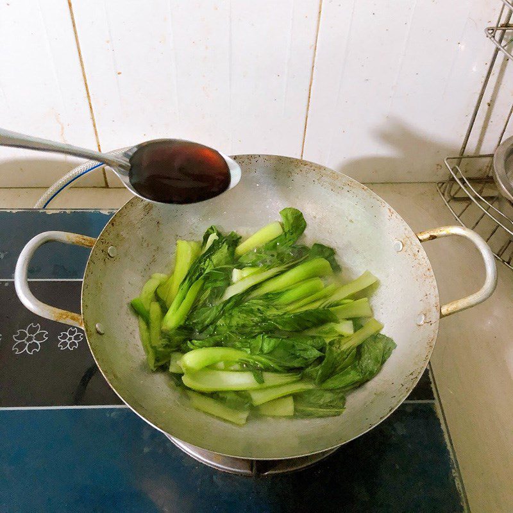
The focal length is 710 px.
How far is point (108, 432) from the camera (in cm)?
67.4
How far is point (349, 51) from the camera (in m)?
0.807
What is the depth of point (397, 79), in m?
0.834
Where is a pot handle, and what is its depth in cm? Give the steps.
Position in the image: (24, 280)
Opposite edges: (42, 316), (50, 231)
Size in pixels = √((50 - 42)² + (316 - 231)²) = 85 px
Real size ≈ 7.5 cm
Distance from the camera = focal length · real size / size in pixels = 710 · 7.5 / 85 = 62.6 cm
